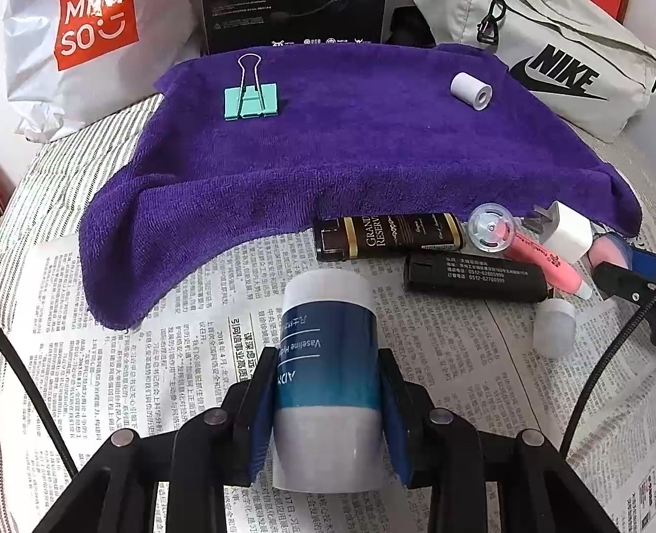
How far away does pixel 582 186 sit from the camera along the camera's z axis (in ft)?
0.523

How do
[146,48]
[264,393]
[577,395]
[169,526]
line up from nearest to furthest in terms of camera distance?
[169,526] < [264,393] < [577,395] < [146,48]

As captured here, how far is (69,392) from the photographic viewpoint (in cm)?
10.4

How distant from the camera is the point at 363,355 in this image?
94mm

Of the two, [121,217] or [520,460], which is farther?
[121,217]

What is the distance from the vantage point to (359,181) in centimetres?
13.9

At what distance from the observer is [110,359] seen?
117mm

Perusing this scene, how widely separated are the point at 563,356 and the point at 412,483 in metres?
0.118

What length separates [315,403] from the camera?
0.083 metres

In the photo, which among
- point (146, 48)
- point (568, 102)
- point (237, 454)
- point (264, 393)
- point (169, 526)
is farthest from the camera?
point (568, 102)

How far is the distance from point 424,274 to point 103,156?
265 mm

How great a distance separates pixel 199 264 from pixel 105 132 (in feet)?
0.725

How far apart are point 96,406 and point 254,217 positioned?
0.118 m

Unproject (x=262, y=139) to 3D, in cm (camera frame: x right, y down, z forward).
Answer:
(-4.5, -8.8, 20.1)

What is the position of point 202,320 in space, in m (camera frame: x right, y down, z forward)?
(-0.057, 0.024, 0.133)

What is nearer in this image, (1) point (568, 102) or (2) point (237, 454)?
(2) point (237, 454)

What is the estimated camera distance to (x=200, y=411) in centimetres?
10.9

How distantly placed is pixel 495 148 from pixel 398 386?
8.36 inches

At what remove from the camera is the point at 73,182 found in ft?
0.628

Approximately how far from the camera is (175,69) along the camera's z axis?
220mm

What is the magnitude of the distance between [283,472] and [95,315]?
103 mm

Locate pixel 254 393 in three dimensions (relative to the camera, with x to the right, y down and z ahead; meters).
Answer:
(-0.022, 0.038, 0.087)
